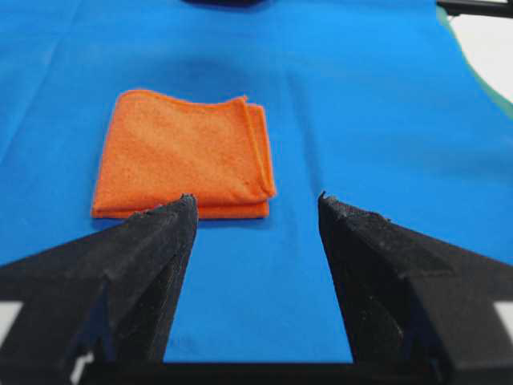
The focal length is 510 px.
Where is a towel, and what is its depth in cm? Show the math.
Position in the image: (183, 155)
Edge pixels: (101, 154), (270, 155)
Size in pixels = sqrt((270 - 101)^2 + (155 - 154)^2) = 169 px
Real size: about 14.8 cm
Distance from the camera = focal length * real size / size in pixels = 510 * 14.8 / 169 = 44.7 cm
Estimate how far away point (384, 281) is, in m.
0.102
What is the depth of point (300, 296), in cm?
37.2
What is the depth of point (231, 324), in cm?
35.1
